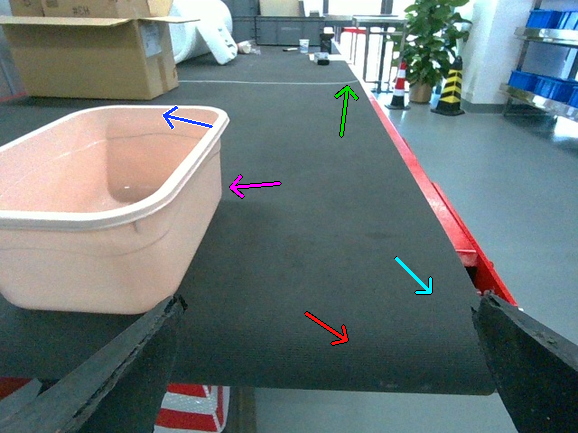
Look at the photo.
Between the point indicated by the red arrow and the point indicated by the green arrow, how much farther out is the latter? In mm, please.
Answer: 1087 millimeters
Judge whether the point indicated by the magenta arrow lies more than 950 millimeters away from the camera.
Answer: no
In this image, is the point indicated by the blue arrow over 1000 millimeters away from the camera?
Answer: no
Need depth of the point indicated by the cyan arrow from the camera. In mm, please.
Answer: 429 millimeters
